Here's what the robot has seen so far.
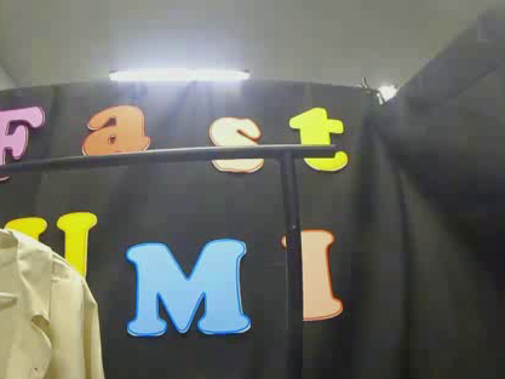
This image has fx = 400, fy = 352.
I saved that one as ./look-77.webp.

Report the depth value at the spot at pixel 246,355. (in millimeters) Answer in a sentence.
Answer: Relative to the camera, the spot at pixel 246,355 sits at a depth of 975 millimeters.
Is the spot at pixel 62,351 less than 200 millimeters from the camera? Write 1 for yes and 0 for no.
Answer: 0
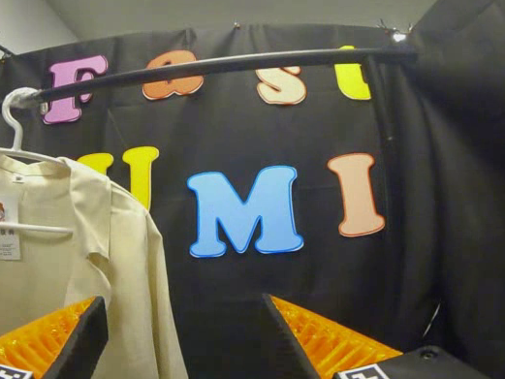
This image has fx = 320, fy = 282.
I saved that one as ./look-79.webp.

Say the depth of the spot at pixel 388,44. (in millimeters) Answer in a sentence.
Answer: The depth of the spot at pixel 388,44 is 1137 millimeters.
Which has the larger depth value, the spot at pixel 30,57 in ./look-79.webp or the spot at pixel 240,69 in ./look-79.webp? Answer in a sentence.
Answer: Comparing the spot at pixel 30,57 in ./look-79.webp with the spot at pixel 240,69 in ./look-79.webp, the object at greater depth is the spot at pixel 30,57 in ./look-79.webp.
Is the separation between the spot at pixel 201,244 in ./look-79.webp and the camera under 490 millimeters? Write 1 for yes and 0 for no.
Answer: 0
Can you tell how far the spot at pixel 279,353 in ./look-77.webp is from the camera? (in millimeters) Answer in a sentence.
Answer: The image puts the spot at pixel 279,353 in ./look-77.webp at a depth of 990 millimeters.
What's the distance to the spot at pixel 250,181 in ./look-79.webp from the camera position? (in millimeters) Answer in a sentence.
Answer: Looking through the camera, the spot at pixel 250,181 in ./look-79.webp is about 973 millimeters away.
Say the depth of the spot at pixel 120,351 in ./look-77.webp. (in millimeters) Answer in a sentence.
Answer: The spot at pixel 120,351 in ./look-77.webp appears at a camera distance of 921 millimeters.
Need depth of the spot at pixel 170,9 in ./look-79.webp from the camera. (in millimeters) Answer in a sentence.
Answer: The spot at pixel 170,9 in ./look-79.webp lies at roughly 2339 millimeters from the camera.
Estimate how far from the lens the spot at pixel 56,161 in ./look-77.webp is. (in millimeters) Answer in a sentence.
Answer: Along the camera's viewing axis, the spot at pixel 56,161 in ./look-77.webp is 437 millimeters out.
